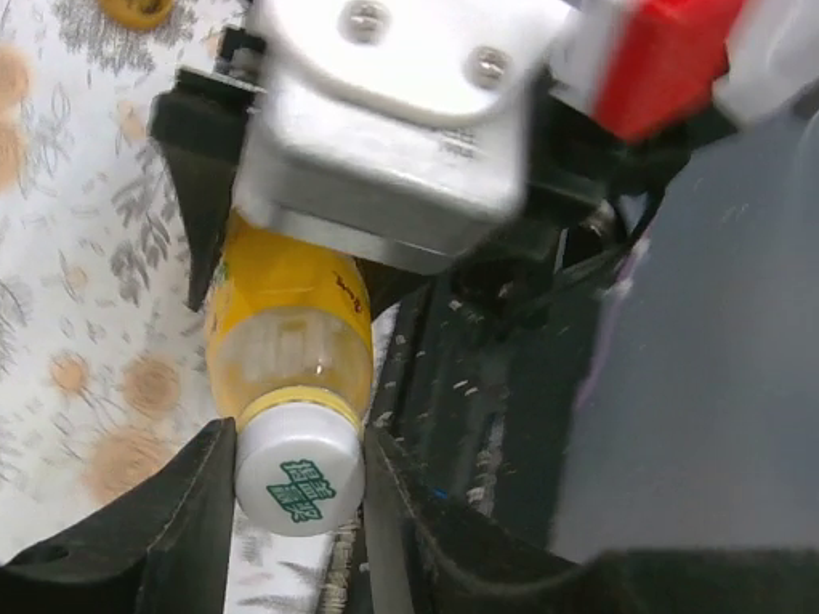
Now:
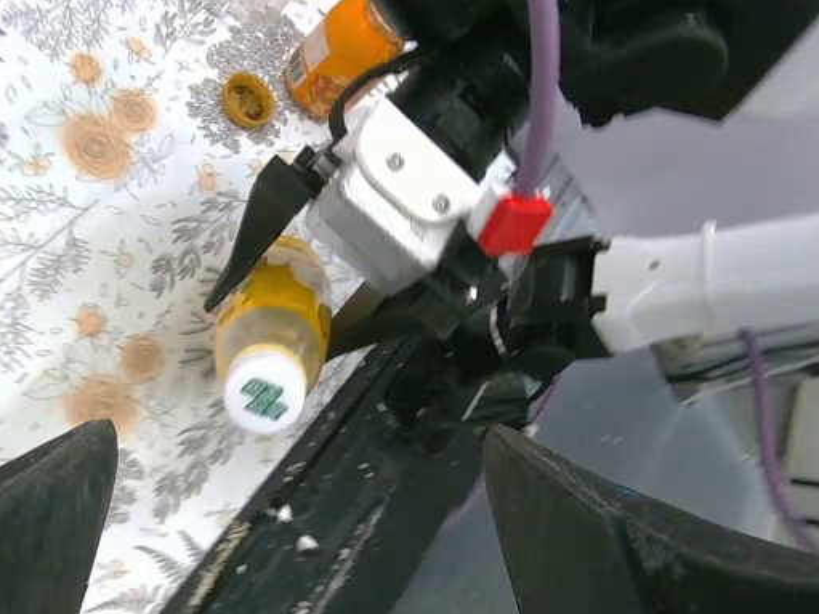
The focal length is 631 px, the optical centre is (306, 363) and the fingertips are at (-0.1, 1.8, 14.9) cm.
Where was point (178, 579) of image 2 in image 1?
out of view
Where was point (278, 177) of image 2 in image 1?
[182, 123]
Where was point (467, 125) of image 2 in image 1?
out of view
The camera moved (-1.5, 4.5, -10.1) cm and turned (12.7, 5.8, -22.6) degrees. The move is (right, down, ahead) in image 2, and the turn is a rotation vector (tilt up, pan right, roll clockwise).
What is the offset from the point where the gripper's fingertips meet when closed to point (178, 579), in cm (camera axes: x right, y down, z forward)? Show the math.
Same point in image 1: out of view, so can't triangulate
Estimated depth ≈ 37.8 cm
Right of the camera = (x − centre x) × depth / focal length = (178 − 306) × 37.8 / 631 = -7.7 cm
Down from the camera = (y − centre y) × depth / focal length = (579 − 363) × 37.8 / 631 = 12.9 cm
Offset = (right, down, depth) − fingertips = (-7.7, 12.9, 37.8) − (-0.1, 1.8, 14.9) = (-7.6, 11.1, 22.9) cm
Is that point where the fingertips would close? no
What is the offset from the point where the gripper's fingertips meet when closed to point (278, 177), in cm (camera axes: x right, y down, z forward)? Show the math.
Same point in image 1: (182, 123)
Lens distortion: small
Corrected for the turn = (182, 123) rotated by (-12.7, -5.8, 22.6) degrees = (197, 228)
Disparity in x = 197 − 278 = -81 px
Pixels from centre = 197 − 306 = -109 px
Depth = (focal length × move right − pixels from centre × move ahead) / disparity = (631 × (-1.5) − (-109) × (-10.1)) / (-81) = (-946.5 − 1100.9) / (-81) = -2047.4 / (-81) = 25.3 cm
Right of the camera = (x − centre x) × depth / focal length = (278 − 306) × 25.3 / 631 = -1.1 cm
Down from the camera = (y − centre y) × depth / focal length = (177 − 363) × 25.3 / 631 = -7.5 cm
Offset = (right, down, depth) − fingertips = (-1.1, -7.5, 25.3) − (-0.1, 1.8, 14.9) = (-1.0, -9.3, 10.4) cm
Is that point where the fingertips would close? no
